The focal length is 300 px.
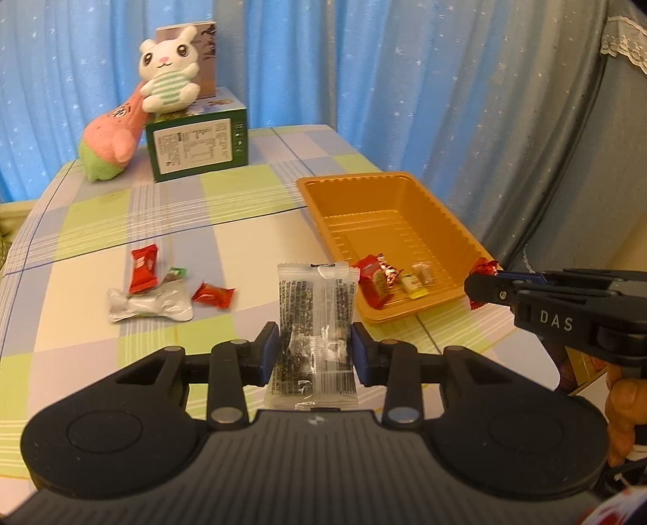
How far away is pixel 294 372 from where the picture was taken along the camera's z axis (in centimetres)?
14.1

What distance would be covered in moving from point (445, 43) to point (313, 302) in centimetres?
98.9

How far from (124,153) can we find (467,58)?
1.028 m

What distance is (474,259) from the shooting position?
386 millimetres

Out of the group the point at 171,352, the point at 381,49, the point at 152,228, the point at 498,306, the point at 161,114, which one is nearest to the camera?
the point at 171,352

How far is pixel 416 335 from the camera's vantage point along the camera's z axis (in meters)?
0.352

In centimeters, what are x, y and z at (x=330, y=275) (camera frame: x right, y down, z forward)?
(0.8, 1.0, 16.4)

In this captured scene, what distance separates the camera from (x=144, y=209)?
48.2cm

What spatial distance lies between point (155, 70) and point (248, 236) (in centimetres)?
39.0

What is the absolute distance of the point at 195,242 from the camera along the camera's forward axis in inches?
17.15

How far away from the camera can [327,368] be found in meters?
0.140

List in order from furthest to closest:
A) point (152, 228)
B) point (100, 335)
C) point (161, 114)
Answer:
point (161, 114)
point (152, 228)
point (100, 335)

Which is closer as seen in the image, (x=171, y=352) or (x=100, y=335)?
(x=171, y=352)

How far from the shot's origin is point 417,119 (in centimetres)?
89.9

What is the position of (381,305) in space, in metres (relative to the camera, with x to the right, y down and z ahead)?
(0.082, 0.062, 0.371)

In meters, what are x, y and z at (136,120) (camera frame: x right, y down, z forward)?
(-0.401, -0.302, 0.541)

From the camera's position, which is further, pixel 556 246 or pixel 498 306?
pixel 556 246

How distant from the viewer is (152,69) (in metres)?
0.442

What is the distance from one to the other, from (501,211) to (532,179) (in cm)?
22.8

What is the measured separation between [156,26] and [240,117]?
1.621 ft

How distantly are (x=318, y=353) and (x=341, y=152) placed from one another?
0.648 m

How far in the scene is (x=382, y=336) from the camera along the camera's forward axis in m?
0.348

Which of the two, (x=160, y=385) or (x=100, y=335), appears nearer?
(x=160, y=385)
